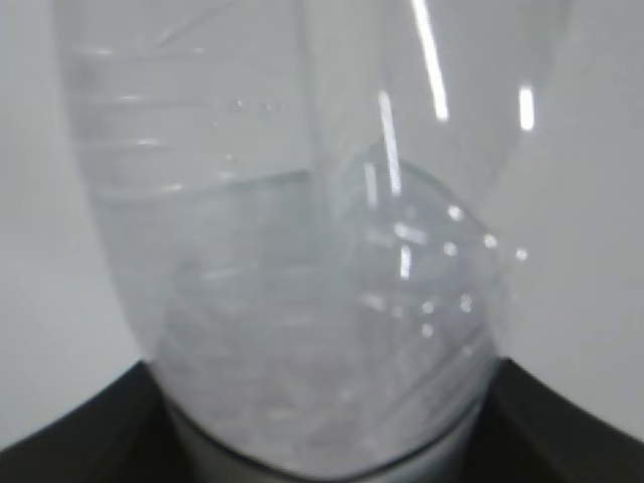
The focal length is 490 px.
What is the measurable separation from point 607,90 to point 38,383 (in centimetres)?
40.8

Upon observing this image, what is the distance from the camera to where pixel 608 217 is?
292 mm

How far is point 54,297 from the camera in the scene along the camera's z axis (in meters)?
0.332

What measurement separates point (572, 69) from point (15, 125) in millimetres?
363

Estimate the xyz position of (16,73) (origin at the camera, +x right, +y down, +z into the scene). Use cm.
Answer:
(-20.5, -10.0, 33.2)

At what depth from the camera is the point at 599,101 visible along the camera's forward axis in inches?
11.80

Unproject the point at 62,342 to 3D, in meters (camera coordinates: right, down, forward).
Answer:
(-0.174, 0.080, 0.332)

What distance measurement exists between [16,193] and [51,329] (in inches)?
3.71

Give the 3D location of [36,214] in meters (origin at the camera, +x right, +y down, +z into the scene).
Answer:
(-0.192, -0.006, 0.333)

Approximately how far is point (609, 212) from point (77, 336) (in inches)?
13.50

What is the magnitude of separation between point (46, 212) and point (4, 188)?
3.5 centimetres

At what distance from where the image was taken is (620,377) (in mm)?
284

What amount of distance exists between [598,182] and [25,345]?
380mm

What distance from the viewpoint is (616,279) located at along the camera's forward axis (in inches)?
11.44

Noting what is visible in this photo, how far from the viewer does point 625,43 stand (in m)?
0.298

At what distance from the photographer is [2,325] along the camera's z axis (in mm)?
339

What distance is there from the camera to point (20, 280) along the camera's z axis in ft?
1.100

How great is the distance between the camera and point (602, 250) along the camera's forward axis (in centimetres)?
29.3
